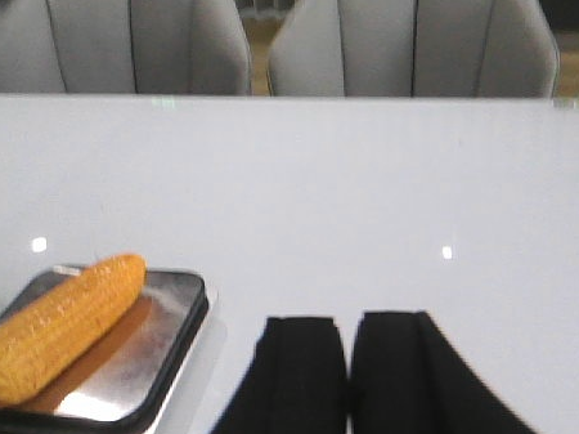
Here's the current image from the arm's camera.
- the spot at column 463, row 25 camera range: 105.8 cm.
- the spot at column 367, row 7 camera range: 110.4 cm.
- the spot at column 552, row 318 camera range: 47.3 cm.
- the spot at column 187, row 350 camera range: 44.3 cm.
